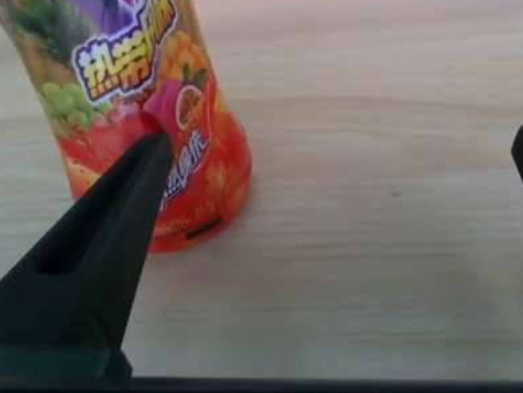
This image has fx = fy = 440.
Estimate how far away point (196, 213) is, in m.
0.14
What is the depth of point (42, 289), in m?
0.07
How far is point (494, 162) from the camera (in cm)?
16.5
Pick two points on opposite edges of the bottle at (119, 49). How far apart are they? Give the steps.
True size ≈ 4.8 cm
Edges: (37, 93), (195, 10)
Apparent size = √((195 − 37)² + (93 − 10)²) = 178 px
